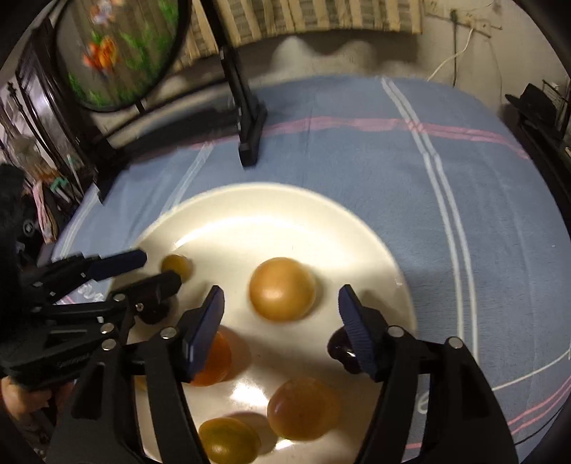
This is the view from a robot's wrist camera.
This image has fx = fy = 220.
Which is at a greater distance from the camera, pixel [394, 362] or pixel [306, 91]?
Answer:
Pixel [306, 91].
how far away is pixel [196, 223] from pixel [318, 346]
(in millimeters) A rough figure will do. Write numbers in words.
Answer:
One hundred fifty-four millimetres.
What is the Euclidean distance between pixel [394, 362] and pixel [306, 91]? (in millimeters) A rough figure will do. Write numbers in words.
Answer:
Four hundred eight millimetres.
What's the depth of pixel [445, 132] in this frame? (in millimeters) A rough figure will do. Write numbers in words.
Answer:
Two hundred one millimetres.
